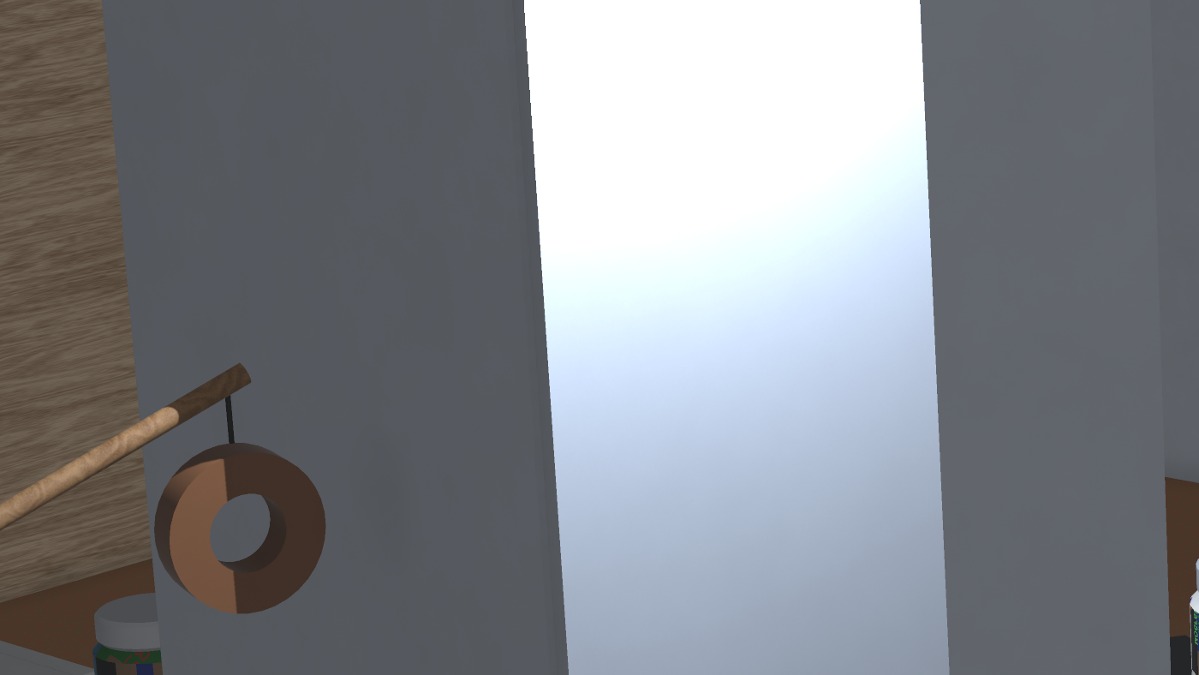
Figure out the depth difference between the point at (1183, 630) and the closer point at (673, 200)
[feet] Something like 10.4ft.
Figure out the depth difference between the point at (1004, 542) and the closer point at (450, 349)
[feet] Something like 1.4ft.
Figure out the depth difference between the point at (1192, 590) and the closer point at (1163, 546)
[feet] Something like 9.3ft.
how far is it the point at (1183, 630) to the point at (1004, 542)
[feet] I get 9.1ft.
